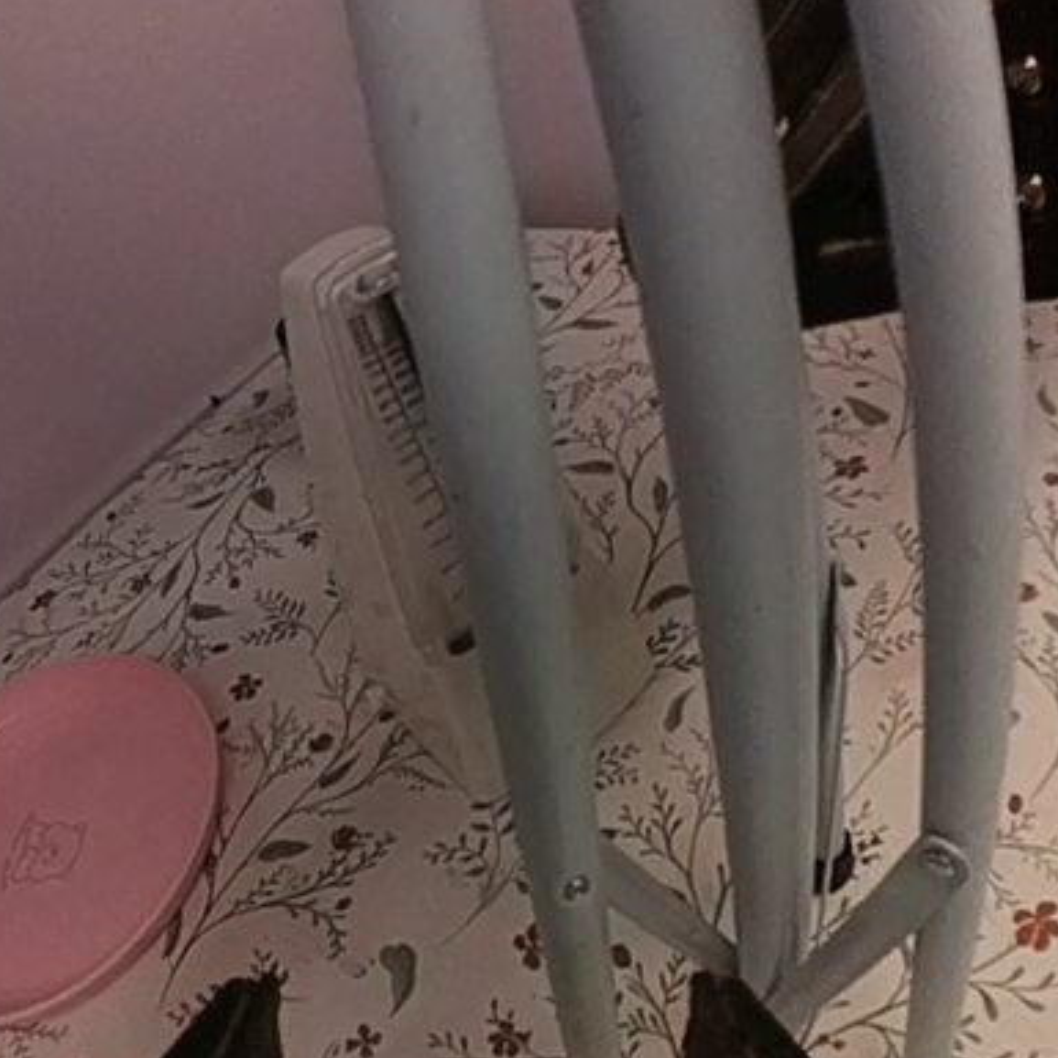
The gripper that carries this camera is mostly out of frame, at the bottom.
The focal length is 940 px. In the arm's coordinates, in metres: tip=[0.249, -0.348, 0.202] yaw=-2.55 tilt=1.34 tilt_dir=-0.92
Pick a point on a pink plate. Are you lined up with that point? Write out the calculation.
Pink plate: pixel (39, 847)
Going straight down, the gripper lands: below the image
Error right in the image ≈ -0.255 m
Error up in the image ≈ 0.168 m
Image right, in the arm's axes = (cos(yaw), sin(yaw)) = (cos(-2.55), sin(-2.55)) = (-0.830, -0.558)
Image up, in the arm's axes = (-sin(yaw), cos(yaw)) = (0.558, -0.830)
Move = error right × image right + error up × image up = -0.255 × (-0.830, -0.558) + 0.168 × (0.558, -0.830) = (0.305, 0.003) m
Target = tip + move = (0.249, -0.348) + (0.305, 0.003) = (0.554, -0.345) m
Length of the move = √(0.305² + 0.003²) = 0.305 m
Lined up (within 0.02 m)? 0.305 ≥ 0.02, so no
